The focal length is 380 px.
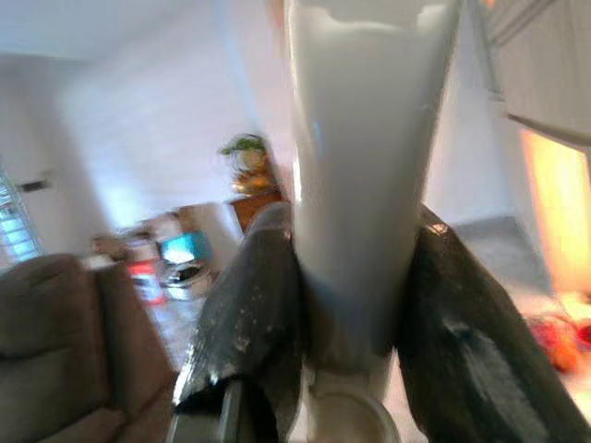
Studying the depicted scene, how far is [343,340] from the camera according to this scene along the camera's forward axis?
2.72 inches

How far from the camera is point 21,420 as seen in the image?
33.46 inches

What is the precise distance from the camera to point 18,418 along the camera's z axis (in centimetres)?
85.1

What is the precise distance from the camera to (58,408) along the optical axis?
0.853 metres

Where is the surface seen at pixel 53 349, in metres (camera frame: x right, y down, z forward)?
(-0.564, 0.308, 0.865)

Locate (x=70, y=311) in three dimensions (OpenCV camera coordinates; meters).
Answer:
(-0.536, 0.225, 0.886)

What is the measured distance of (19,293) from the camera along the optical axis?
0.867 m

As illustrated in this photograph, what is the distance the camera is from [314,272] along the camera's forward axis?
0.213 ft

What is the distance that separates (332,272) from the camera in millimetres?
63

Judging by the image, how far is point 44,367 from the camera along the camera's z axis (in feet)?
2.815

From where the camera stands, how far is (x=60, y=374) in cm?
86.0
